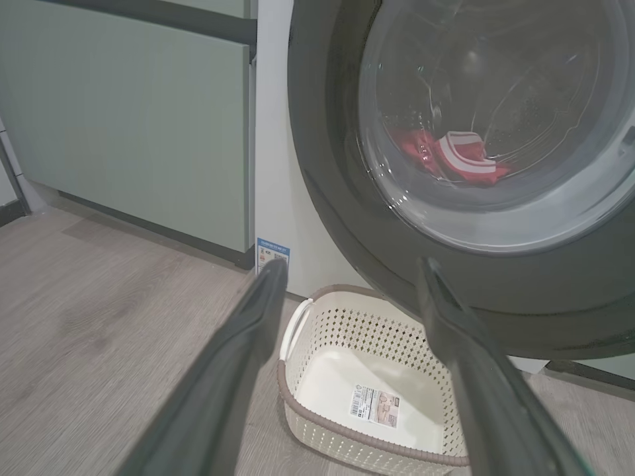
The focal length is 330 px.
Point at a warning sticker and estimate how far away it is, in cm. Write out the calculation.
Location: (374, 407)
Endpoints: (352, 399), (397, 412)
Size in pixels = √((397 − 352)² + (412 − 399)²) = 47 px
Real size ≈ 8.5 cm
Depth = focal length × real size ÷ size in pixels = 330 × 8.5 ÷ 47 = 59.7 cm
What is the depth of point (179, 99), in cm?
52.9
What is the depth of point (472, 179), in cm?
54.7
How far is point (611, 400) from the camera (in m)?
0.69
